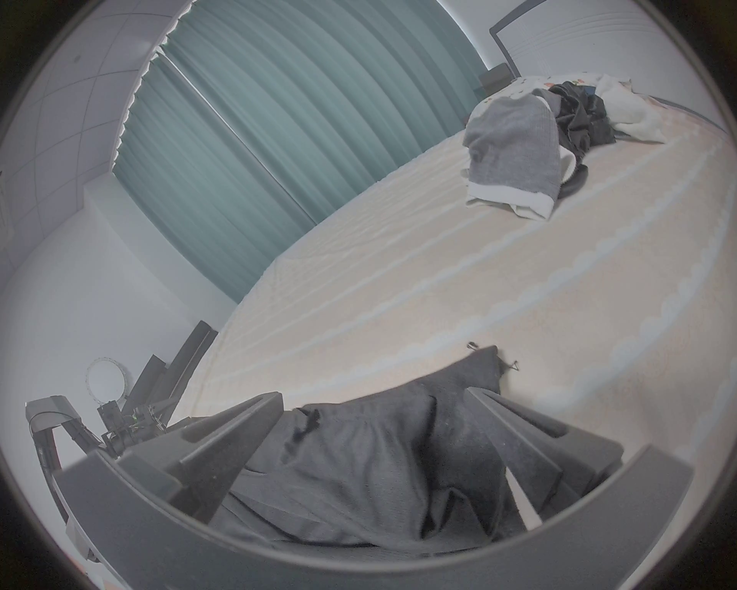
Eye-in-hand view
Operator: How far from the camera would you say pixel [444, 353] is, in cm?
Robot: 15.2
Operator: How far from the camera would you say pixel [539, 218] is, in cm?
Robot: 16.8
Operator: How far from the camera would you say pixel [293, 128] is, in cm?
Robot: 107.7
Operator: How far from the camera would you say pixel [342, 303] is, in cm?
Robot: 30.8
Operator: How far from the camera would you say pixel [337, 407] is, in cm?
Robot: 17.1
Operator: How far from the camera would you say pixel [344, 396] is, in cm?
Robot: 18.3
